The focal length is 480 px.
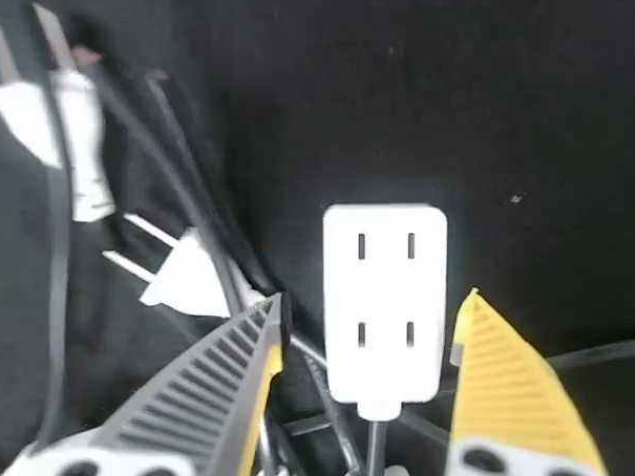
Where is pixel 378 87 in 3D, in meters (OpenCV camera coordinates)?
(0.015, -0.038, 0.120)

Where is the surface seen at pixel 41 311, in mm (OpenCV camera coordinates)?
(-80, 21, 138)

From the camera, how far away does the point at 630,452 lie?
6.01 inches

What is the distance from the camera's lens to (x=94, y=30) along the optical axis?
11.6cm

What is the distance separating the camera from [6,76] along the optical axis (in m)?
0.12

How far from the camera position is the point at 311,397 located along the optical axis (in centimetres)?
14.7

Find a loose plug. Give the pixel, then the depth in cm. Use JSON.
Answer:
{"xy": [186, 283], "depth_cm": 12.4}

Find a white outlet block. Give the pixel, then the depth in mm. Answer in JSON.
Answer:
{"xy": [383, 336], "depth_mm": 109}

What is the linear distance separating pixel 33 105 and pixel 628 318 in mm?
166

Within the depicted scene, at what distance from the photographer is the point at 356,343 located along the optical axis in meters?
0.11

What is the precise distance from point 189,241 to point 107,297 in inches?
1.39

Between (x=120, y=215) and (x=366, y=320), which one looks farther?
(x=120, y=215)

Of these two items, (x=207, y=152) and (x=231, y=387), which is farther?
(x=207, y=152)

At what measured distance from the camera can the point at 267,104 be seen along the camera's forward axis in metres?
0.12

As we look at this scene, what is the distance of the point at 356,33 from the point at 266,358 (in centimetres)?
8.0

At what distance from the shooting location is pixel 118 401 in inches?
5.79

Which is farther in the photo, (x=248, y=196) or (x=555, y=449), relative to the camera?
(x=248, y=196)

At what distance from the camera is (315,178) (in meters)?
0.13

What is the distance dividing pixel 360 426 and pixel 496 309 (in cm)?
5.4
